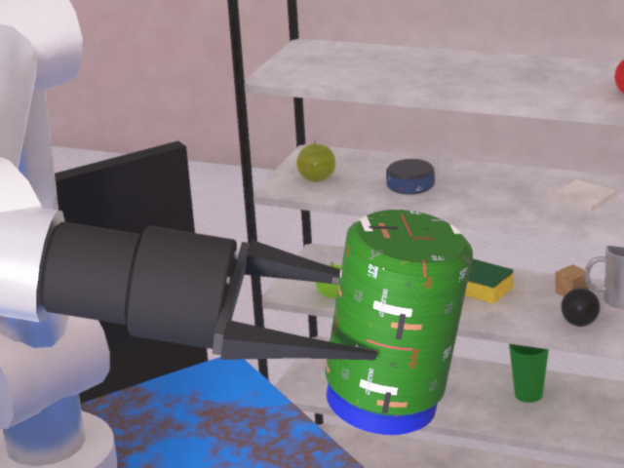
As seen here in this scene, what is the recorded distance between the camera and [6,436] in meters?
1.341

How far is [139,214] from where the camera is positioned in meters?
1.569

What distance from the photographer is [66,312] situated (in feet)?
3.075

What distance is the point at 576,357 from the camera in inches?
129.97

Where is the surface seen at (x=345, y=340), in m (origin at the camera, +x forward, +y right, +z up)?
(0.923, 0.021, -0.066)

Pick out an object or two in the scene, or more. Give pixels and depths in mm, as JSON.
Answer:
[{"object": "jar", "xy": [397, 319], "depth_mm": 897}]

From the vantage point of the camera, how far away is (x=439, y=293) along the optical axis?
893 millimetres

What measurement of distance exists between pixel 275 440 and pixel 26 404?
0.254m

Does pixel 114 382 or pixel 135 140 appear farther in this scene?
pixel 135 140

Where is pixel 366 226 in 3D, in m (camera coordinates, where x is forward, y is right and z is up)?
(0.916, 0.033, 0.005)

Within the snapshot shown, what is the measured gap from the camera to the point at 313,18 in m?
4.080

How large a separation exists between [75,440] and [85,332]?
107mm

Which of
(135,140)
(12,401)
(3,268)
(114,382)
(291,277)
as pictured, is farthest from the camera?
(135,140)

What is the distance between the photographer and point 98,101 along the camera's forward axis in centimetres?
446.8

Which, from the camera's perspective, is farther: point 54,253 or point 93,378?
point 93,378

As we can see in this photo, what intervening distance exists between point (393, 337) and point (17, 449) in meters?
0.551

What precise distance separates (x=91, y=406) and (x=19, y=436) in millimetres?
166

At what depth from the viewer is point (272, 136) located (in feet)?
14.086
